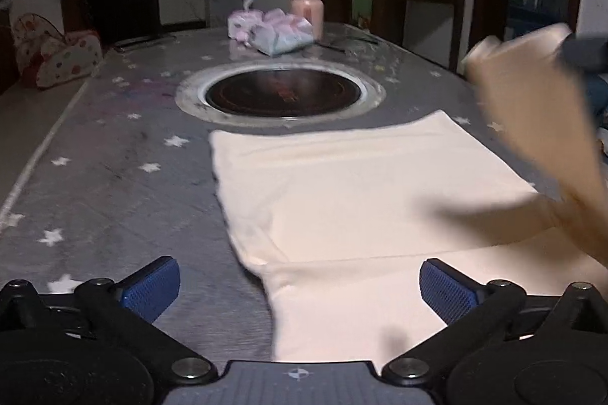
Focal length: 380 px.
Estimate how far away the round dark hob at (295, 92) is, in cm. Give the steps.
True size ~ 23.9 cm
Opposite edges: (206, 92), (361, 92)
Size in pixels = 361 - 206 = 155 px
Distance = focal length * true size / size in pixels = 380 * 23.9 / 155 = 58.6 cm
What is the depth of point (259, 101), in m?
0.52
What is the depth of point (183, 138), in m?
0.41
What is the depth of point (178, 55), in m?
0.78
